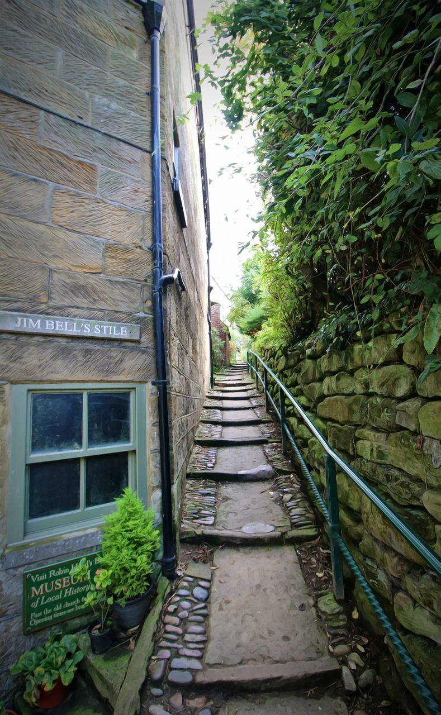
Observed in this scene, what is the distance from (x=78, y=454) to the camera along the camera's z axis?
5.83 feet

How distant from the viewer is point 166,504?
2.02m

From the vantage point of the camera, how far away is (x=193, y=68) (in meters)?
5.42

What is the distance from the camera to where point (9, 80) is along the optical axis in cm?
176

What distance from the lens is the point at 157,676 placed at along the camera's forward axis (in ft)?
4.84

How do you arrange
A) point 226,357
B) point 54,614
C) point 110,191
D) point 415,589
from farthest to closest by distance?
point 226,357
point 110,191
point 54,614
point 415,589

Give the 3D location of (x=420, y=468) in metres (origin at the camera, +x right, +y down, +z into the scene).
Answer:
(0.87, 0.48, 1.29)

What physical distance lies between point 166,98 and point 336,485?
3.27m

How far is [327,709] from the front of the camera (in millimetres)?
1354

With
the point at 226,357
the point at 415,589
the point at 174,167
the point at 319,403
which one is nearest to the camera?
the point at 415,589

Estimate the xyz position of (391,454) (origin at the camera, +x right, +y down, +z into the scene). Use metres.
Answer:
(0.86, 0.49, 1.49)

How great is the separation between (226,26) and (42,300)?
2.28m

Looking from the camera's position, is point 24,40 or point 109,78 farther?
point 109,78

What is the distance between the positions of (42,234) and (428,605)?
2.67 meters

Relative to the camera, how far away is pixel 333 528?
183 cm

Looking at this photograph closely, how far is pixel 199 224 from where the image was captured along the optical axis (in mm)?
6547

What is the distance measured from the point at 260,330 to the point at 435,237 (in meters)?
6.21

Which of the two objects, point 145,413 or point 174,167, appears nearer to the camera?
point 145,413

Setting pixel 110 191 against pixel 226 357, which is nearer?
pixel 110 191

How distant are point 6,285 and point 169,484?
1.58m

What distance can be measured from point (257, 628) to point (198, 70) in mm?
3391

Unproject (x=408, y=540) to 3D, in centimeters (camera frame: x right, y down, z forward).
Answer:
(69, 67, 108)

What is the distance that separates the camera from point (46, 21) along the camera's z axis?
194cm
